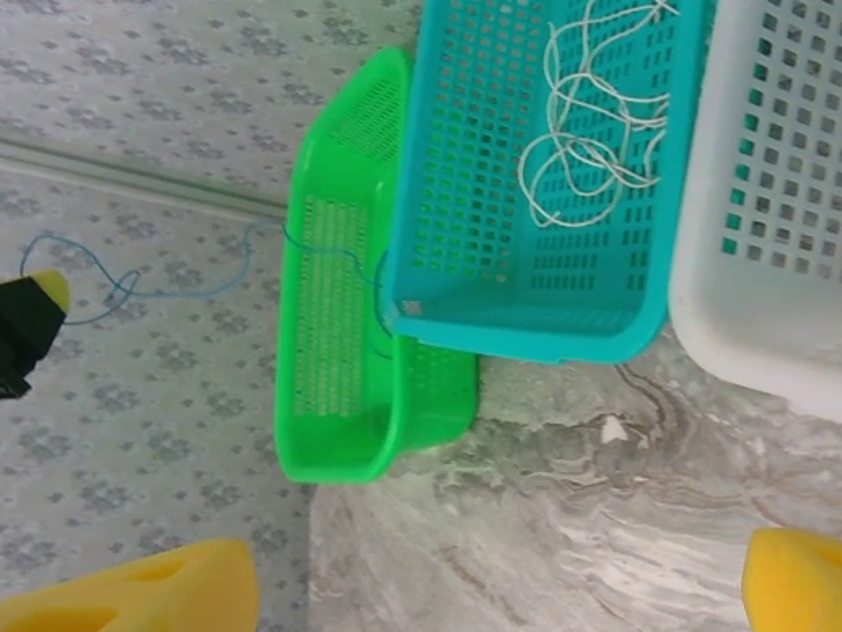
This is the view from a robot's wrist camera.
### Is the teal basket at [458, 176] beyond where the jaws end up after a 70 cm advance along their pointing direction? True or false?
False.

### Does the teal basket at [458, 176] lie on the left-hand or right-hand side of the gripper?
Left.

